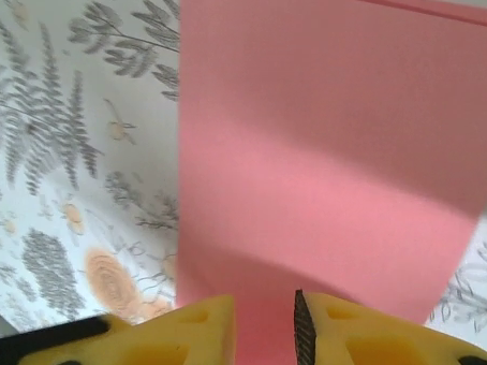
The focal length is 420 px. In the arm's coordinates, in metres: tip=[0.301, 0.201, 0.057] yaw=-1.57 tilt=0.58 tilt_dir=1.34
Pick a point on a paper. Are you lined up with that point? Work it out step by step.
Paper: pixel (351, 120)
Where the gripper would land: (344, 229)
Offset right in the image: about 0.001 m
Offset up in the image: about 0.034 m
Image right, in the arm's axes = (cos(yaw), sin(yaw)) = (cos(-1.57), sin(-1.57)) = (0.001, -1.000)
Image up, in the arm's axes = (-sin(yaw), cos(yaw)) = (1.000, 0.001)
Move = offset right * image right + offset up * image up = 0.001 * (0.001, -1.000) + 0.034 * (1.000, 0.001) = (0.034, -0.001) m
Goal = tip + move = (0.301, 0.201) + (0.034, -0.001) = (0.335, 0.200) m
Length of the move = sqrt(0.034^2 + (-0.001)^2) = 0.034 m
Lined up (within 0.02 m)? 0.034 >= 0.02, so no
